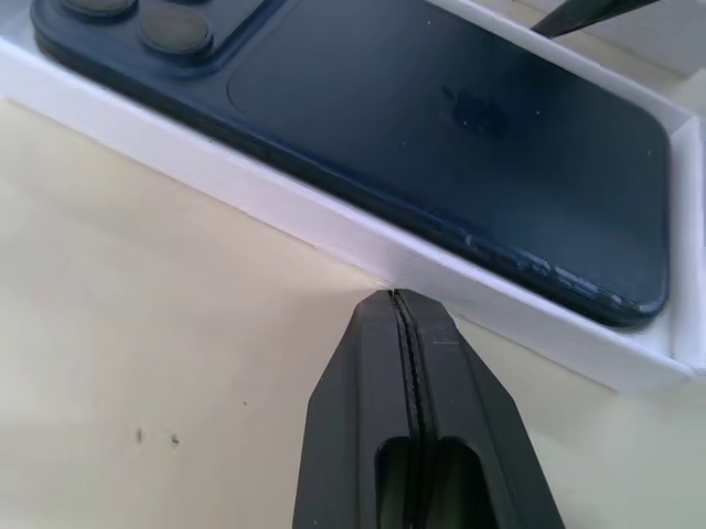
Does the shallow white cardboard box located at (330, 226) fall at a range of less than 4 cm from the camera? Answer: No.
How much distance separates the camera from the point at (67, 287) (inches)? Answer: Looks like 3.7 in.
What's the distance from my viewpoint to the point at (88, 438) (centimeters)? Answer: 8.2 cm.
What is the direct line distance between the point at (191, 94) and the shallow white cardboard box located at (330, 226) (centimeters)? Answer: ~3.9 cm
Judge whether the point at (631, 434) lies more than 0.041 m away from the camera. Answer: Yes.
